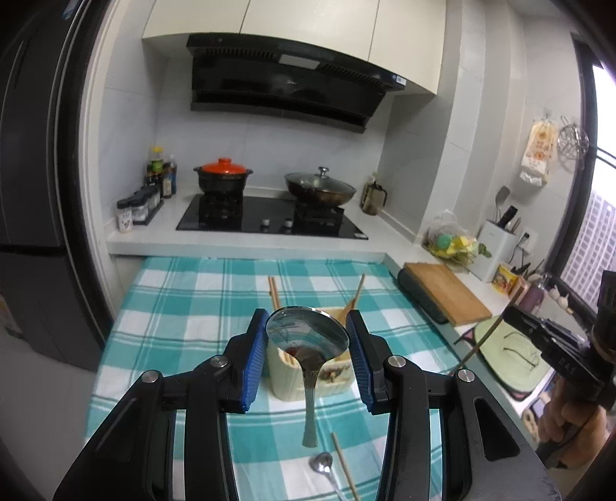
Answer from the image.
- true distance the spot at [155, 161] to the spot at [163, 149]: 156 millimetres
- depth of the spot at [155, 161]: 871 millimetres
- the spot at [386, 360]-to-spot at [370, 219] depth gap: 1150 millimetres
